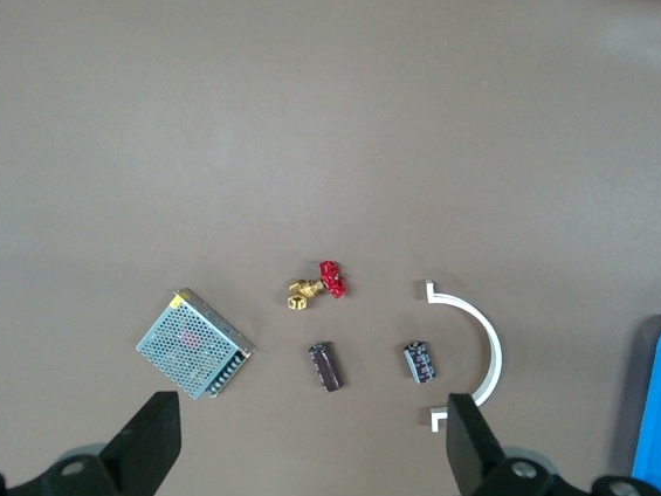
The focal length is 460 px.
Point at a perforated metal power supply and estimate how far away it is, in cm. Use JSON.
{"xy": [193, 346], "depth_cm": 60.9}
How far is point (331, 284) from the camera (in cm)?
57.1
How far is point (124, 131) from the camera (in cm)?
63.1
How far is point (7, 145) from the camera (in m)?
0.65
